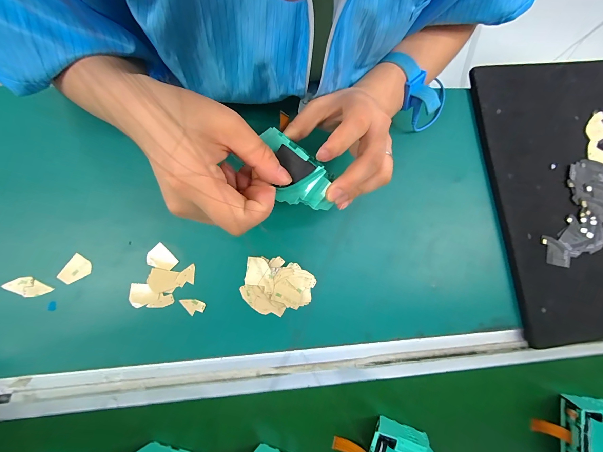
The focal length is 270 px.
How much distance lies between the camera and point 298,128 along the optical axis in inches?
8.93

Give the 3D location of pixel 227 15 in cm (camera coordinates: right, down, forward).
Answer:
(-5.4, -15.4, 19.4)

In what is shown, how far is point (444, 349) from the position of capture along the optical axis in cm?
29.4

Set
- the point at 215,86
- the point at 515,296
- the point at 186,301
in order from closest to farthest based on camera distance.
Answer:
the point at 215,86 → the point at 186,301 → the point at 515,296

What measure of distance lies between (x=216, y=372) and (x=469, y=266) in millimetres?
305

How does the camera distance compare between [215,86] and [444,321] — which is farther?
[444,321]

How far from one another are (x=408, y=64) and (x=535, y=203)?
228 mm

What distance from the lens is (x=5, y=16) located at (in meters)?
0.178

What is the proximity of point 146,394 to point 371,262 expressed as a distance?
0.267 meters

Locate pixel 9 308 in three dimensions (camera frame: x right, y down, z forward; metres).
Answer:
(-0.292, 0.083, 0.266)

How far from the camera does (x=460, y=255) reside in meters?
0.315

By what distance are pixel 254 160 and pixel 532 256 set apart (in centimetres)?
33.7

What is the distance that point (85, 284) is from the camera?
0.896 feet

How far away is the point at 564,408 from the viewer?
0.297m

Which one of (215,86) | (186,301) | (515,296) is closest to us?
(215,86)

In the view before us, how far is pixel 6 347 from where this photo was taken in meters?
0.260

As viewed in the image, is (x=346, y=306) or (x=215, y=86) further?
(x=346, y=306)

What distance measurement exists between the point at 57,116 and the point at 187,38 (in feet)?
0.666

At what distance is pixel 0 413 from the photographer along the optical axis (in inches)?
9.81

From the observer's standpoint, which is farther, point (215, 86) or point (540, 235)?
point (540, 235)

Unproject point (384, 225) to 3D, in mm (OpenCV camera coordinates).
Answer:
(96, -1, 307)

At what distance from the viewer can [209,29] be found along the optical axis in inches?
7.90

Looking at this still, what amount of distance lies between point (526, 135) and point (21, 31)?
0.494 m
